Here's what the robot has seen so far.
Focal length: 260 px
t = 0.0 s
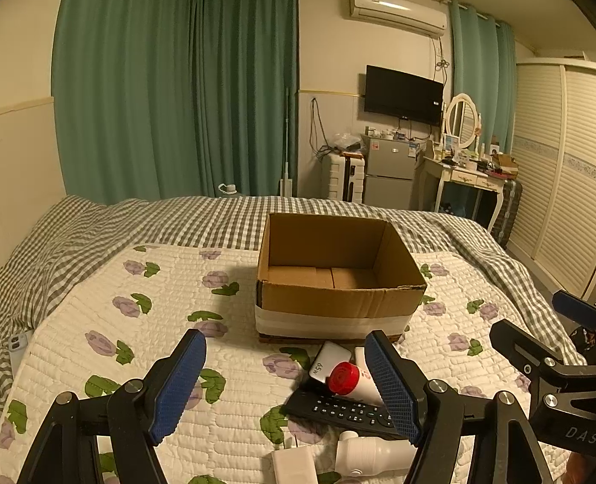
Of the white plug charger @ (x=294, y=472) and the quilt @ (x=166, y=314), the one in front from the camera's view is the white plug charger.
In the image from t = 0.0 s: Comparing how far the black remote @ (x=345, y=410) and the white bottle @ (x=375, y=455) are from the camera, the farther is the black remote.
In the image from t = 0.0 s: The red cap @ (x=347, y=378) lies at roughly 0.24 metres from the camera.
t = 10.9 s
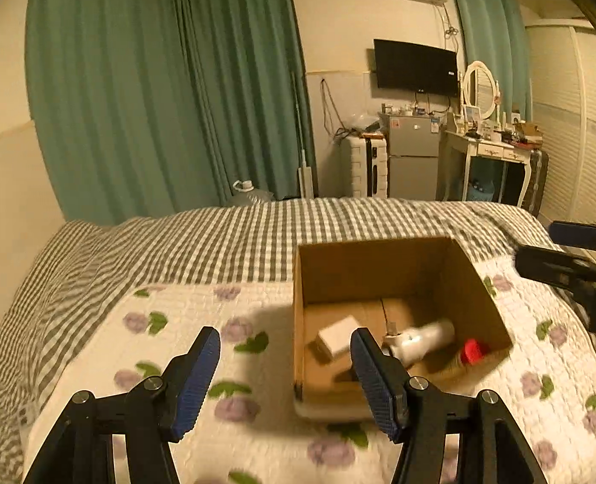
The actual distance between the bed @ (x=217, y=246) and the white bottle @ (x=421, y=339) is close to 0.40 metres.
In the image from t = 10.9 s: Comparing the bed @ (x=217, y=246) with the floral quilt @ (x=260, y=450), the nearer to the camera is the floral quilt.
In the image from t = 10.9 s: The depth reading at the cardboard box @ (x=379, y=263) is 0.34 metres.
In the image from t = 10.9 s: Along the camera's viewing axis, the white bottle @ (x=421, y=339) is 0.27 metres out.
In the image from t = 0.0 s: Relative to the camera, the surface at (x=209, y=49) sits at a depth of 1.82 metres.
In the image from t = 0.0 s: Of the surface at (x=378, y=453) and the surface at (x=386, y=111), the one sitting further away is the surface at (x=386, y=111).
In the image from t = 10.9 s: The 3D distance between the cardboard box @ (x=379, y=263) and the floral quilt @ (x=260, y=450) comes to 0.27 metres.
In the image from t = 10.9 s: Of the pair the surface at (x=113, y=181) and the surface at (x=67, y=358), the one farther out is the surface at (x=113, y=181).
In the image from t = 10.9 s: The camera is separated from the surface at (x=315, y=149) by 2.13 metres.
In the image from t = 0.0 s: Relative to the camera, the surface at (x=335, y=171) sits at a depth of 1.88 metres.
